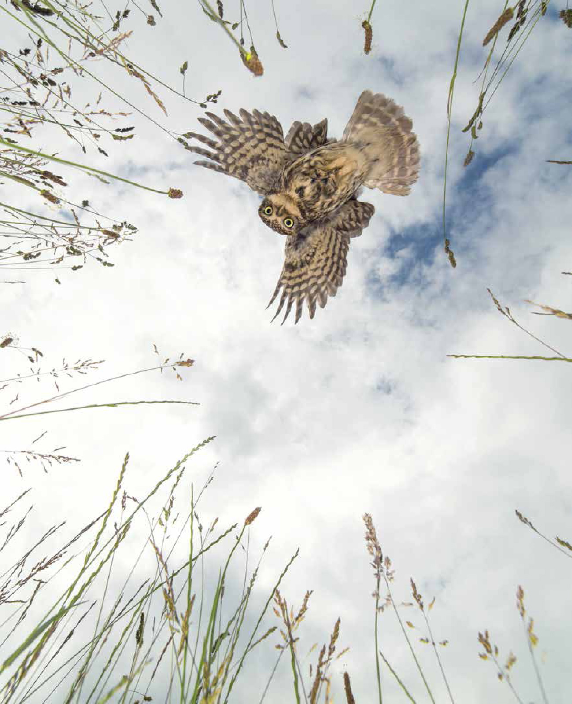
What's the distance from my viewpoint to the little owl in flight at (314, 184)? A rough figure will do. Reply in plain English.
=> The depth of the little owl in flight at (314, 184) is 545 mm.
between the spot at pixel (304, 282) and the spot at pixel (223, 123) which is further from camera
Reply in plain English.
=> Between the spot at pixel (304, 282) and the spot at pixel (223, 123), the one lying at greater depth is the spot at pixel (304, 282).
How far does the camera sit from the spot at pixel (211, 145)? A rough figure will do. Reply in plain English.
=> The image puts the spot at pixel (211, 145) at a depth of 550 mm.
